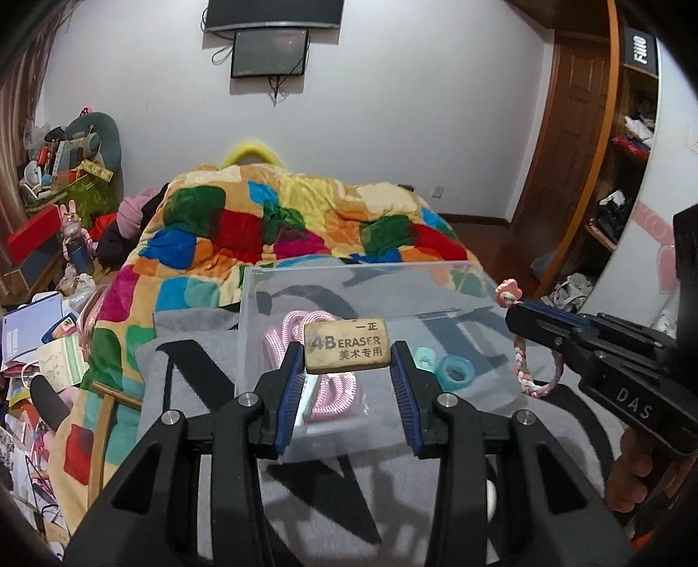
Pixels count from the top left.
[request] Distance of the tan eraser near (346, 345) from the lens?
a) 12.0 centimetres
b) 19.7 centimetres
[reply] a)
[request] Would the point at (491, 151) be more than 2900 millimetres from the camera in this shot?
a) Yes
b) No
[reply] b)
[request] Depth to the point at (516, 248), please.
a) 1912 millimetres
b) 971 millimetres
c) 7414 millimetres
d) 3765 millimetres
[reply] a)
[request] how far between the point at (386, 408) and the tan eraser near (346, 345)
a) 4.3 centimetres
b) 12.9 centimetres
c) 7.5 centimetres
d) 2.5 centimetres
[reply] b)
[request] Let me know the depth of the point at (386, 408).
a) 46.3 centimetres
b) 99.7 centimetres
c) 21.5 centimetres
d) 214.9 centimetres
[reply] c)
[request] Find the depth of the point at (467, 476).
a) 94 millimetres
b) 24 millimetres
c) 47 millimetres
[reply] c)
